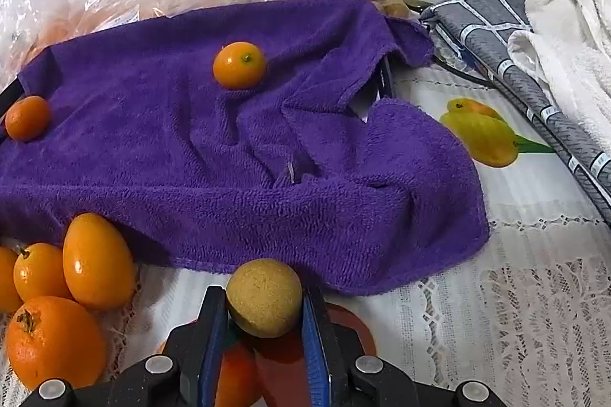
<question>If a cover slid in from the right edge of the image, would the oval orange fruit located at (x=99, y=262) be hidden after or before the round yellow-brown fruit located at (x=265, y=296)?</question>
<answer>after</answer>
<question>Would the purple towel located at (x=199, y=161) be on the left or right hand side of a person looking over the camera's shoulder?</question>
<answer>left</answer>
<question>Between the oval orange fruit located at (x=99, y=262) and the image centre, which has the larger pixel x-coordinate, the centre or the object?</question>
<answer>the centre</answer>
